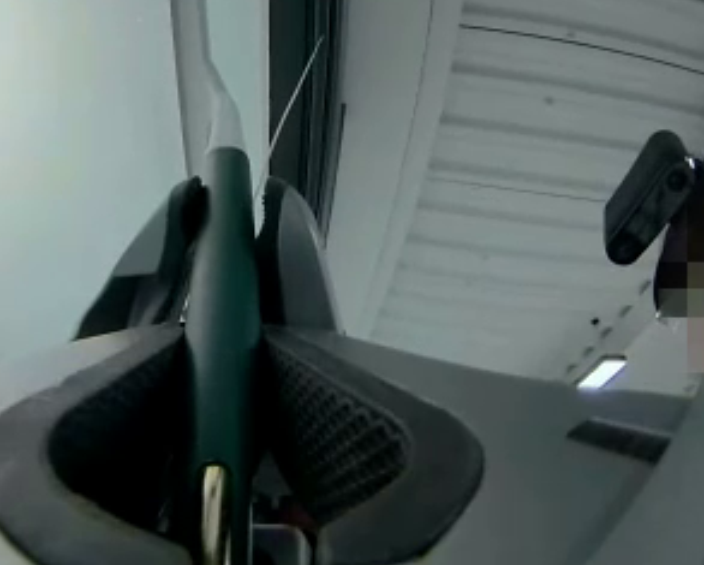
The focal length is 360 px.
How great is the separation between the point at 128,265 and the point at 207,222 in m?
0.029

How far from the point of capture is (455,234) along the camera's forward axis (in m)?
1.957

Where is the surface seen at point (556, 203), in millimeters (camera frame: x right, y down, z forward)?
(1033, -329, 1813)

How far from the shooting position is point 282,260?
0.368 ft

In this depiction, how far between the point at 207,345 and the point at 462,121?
164.6cm

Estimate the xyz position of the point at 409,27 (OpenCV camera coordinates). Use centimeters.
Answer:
(23.9, -79.1, 101.5)

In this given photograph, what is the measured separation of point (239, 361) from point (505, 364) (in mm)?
3053

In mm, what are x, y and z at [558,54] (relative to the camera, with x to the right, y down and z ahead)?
(907, -825, 1280)

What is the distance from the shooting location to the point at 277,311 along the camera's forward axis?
112 millimetres

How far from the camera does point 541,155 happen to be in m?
1.623

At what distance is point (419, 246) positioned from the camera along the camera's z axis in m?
2.013

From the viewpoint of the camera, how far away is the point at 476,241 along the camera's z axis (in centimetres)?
199.6

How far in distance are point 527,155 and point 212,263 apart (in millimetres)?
1825

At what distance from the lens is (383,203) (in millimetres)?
1573

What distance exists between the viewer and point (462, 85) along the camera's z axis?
4.534 feet

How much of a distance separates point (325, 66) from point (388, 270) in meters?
1.536

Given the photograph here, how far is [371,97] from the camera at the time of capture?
1.200 m
